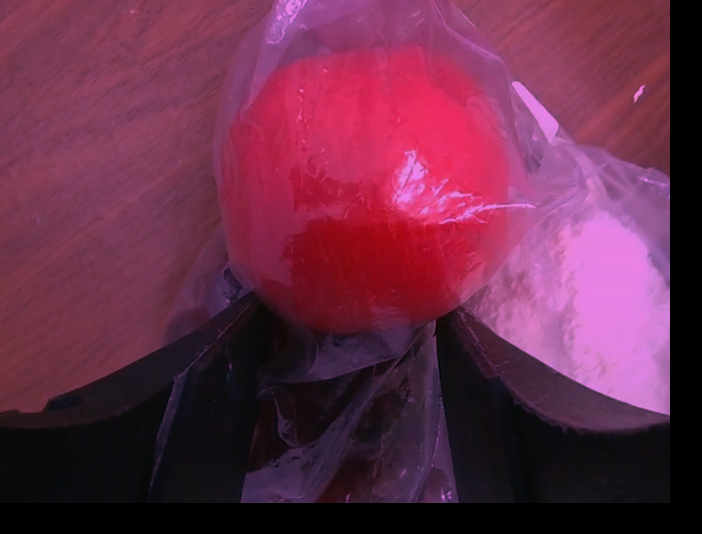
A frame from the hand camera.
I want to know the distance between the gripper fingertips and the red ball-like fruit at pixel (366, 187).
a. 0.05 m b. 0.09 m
a
